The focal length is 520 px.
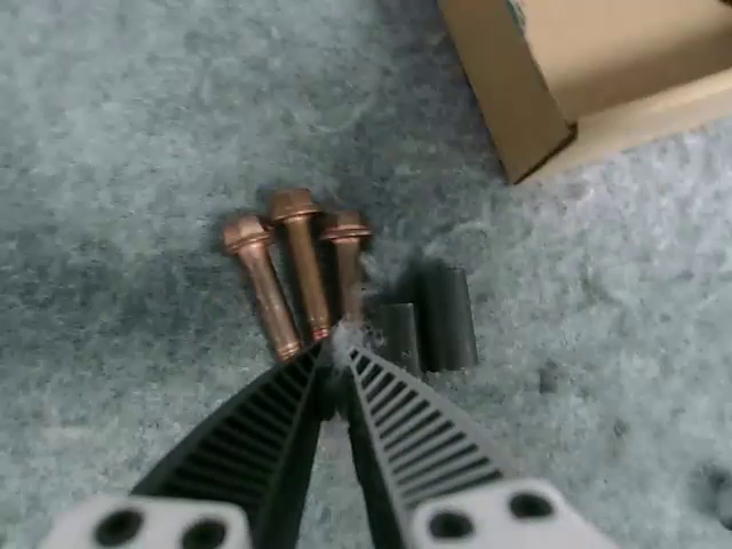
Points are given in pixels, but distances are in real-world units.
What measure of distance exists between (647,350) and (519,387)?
0.161 ft

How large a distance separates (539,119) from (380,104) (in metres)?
0.064

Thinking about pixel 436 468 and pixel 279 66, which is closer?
pixel 436 468

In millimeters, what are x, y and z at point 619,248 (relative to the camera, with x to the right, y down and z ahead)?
(93, -10, 192)

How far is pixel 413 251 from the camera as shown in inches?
7.45

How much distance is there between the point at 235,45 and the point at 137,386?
130 mm

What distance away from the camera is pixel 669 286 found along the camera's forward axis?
0.191 m

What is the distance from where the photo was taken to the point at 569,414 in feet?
0.602

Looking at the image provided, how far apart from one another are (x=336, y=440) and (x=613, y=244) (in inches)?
4.88

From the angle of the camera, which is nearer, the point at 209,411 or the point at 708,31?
the point at 209,411

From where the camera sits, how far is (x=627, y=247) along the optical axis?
192mm

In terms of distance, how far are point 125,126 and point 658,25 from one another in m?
0.209

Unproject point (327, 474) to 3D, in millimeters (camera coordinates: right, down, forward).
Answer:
(-14, 69, 178)

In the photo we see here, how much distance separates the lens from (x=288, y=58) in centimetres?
19.7

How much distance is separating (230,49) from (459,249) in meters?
0.115

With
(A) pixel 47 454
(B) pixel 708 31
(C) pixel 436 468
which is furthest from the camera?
(B) pixel 708 31

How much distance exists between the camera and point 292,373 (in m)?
0.116

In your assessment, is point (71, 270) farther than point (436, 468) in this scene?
Yes

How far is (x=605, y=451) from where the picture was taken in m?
0.182

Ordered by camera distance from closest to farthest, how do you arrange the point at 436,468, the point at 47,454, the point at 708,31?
the point at 436,468
the point at 47,454
the point at 708,31

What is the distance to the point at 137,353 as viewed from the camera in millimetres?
180

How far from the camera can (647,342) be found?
0.617ft

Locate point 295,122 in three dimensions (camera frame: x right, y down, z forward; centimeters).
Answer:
(-2.7, -5.7, 19.4)
